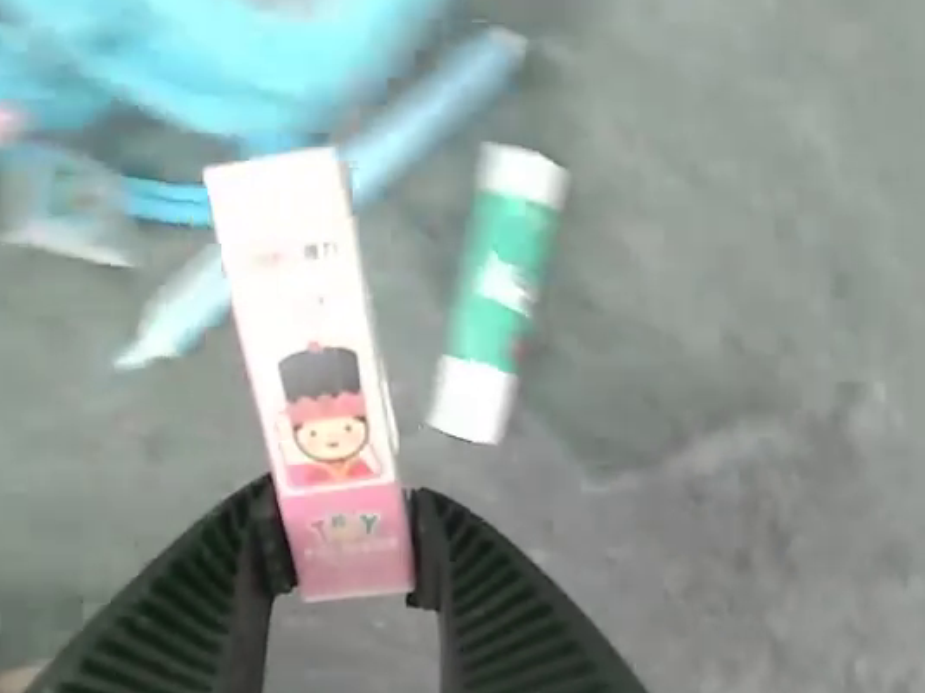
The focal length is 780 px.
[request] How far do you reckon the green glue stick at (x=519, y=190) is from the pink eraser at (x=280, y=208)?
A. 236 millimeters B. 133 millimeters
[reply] B
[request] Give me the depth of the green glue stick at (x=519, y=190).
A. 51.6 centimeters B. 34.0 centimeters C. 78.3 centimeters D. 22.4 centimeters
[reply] D
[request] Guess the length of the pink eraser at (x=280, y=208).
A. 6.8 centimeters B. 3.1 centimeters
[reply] A
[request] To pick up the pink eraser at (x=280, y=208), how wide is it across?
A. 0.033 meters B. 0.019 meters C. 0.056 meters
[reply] B
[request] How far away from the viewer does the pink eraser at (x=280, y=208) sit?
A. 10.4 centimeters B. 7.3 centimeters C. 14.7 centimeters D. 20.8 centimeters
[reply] A
